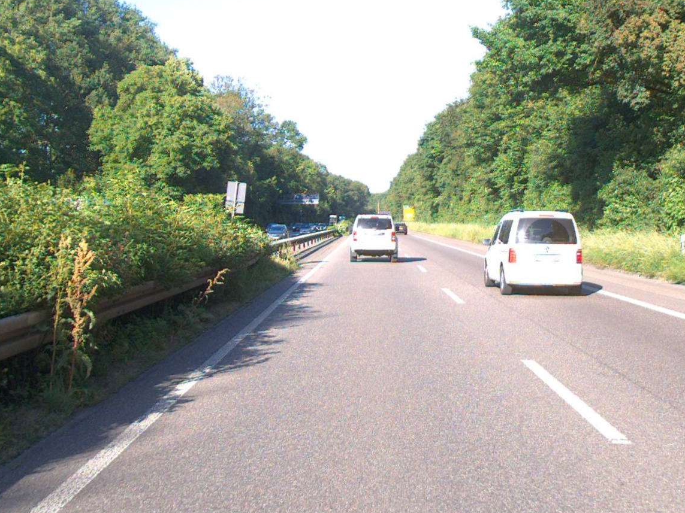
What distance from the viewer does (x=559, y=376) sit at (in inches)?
377

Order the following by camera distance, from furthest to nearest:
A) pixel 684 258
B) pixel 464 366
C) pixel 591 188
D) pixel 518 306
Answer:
pixel 591 188 > pixel 684 258 > pixel 518 306 > pixel 464 366

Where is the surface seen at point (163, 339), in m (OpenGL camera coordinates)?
(-2.10, -0.93, -11.56)

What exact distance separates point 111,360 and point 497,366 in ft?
12.9

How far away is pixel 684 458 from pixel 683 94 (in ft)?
111

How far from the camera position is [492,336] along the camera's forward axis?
12825 millimetres

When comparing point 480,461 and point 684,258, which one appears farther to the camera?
point 684,258

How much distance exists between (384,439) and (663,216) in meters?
33.5

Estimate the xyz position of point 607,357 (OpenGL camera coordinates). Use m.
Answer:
(3.01, -1.10, -10.91)

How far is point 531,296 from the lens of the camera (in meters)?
19.7

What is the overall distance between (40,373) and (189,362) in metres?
2.23

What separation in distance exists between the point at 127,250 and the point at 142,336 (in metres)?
1.32

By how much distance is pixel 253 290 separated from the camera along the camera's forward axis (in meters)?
20.3

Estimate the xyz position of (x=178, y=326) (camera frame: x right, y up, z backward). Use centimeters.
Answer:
(-222, -90, -1334)

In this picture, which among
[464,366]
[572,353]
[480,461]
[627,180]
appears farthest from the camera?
[627,180]

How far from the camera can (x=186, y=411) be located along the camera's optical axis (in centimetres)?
775

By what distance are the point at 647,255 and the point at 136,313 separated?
20344 millimetres

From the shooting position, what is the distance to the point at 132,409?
7884 mm

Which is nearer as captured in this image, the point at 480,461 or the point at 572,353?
the point at 480,461

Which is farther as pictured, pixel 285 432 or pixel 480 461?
pixel 285 432

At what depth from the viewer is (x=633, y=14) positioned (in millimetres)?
34285

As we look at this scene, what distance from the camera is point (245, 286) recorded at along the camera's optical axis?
18.5 meters

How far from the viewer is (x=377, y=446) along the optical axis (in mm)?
6581
